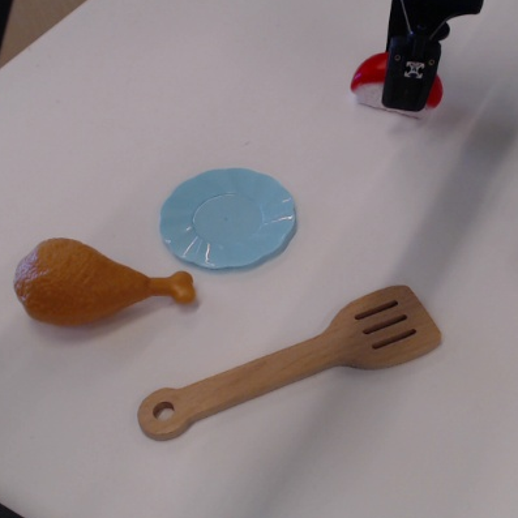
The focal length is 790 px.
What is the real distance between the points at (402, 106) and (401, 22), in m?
0.065
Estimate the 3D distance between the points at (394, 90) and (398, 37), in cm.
6.8
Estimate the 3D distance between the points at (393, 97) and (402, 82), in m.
0.010
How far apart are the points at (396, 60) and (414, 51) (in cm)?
1.5
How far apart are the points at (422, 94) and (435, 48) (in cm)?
3.9
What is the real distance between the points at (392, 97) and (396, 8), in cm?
6.9
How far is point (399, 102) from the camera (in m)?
0.504
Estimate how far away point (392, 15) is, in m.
0.528
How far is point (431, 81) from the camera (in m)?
0.488
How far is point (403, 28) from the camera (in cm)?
53.5
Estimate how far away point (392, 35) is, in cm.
54.0
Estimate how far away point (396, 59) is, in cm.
47.8
